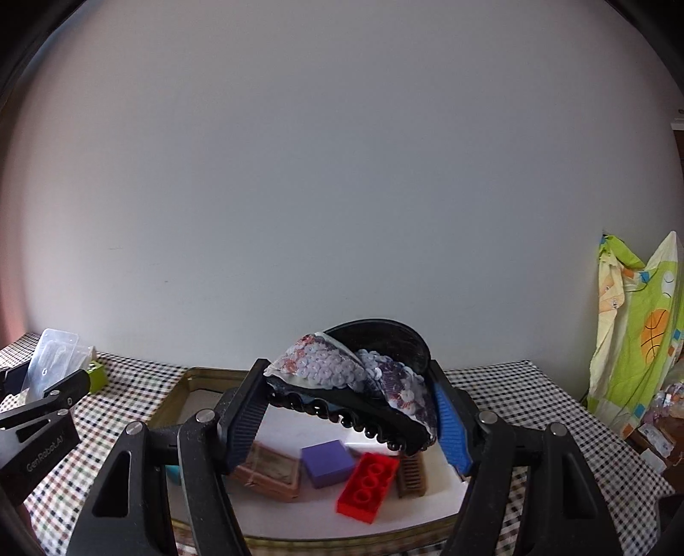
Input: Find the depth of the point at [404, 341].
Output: 4.0 in.
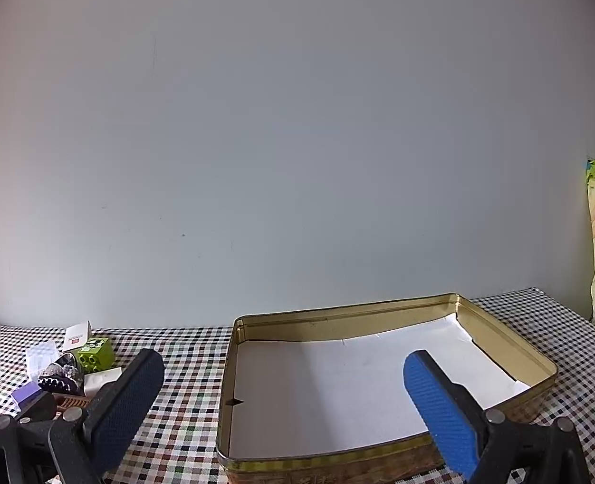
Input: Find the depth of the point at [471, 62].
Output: 13.8 in.
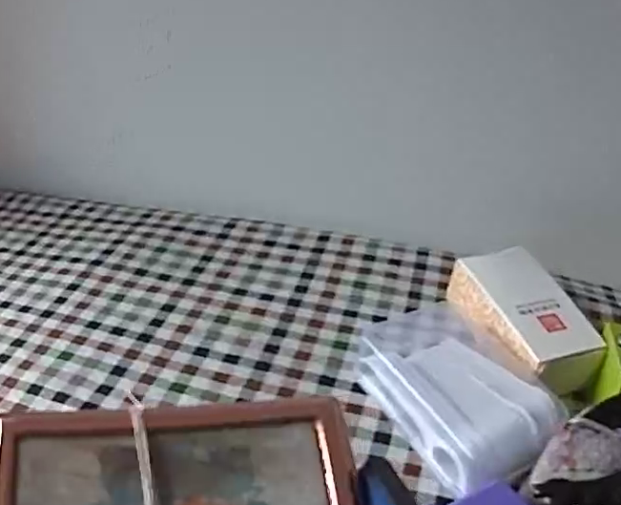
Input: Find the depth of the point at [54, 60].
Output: 13.2 in.
